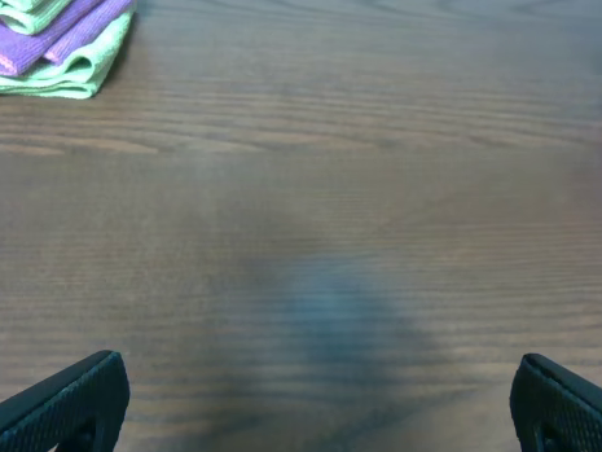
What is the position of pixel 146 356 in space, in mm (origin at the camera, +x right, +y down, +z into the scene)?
(-76, 65, 210)

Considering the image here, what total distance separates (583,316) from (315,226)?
16.9cm

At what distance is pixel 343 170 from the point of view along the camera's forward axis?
301 mm

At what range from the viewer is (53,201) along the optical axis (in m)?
0.264

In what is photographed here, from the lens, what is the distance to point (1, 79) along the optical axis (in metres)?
0.307

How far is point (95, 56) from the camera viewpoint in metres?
0.319

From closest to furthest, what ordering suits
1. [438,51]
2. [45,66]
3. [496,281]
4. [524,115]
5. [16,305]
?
[16,305] → [496,281] → [45,66] → [524,115] → [438,51]

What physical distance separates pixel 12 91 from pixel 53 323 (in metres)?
0.201

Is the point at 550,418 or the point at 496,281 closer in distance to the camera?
the point at 550,418

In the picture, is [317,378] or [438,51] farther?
[438,51]

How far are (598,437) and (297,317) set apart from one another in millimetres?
171

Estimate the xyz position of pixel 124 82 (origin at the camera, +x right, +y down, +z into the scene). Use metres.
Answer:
(-0.142, -0.116, 0.343)

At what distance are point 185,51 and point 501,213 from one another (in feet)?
0.978

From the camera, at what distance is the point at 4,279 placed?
230 mm

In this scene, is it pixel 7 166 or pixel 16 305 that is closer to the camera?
pixel 16 305

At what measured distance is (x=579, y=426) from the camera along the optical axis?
0.230 feet

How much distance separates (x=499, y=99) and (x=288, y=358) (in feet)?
1.004

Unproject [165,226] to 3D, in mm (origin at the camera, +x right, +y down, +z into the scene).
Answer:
(-83, 0, 259)

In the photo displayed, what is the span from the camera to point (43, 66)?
31.6 cm

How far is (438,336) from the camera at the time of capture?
227mm

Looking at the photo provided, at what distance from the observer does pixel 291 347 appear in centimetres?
21.8

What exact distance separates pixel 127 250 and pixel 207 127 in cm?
11.7

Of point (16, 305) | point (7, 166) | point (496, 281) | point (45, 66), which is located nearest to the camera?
point (16, 305)
